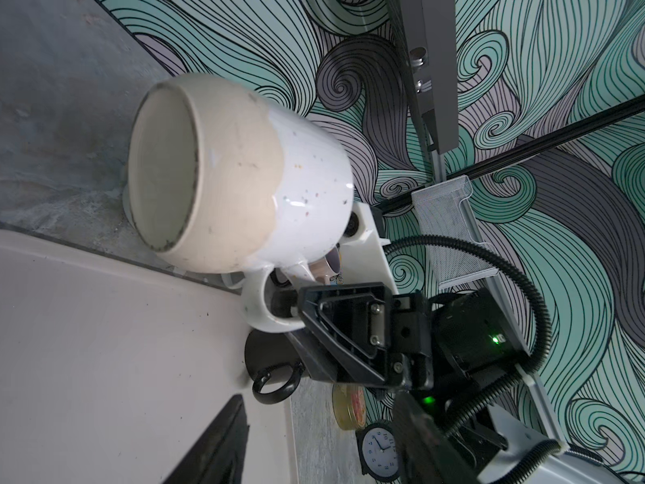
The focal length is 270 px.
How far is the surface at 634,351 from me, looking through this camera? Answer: 23 inches
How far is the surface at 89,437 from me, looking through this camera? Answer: 8 inches
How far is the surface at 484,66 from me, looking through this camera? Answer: 23 inches
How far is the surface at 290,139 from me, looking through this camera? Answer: 5 inches
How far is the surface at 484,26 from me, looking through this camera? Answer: 20 inches
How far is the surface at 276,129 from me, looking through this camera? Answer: 5 inches
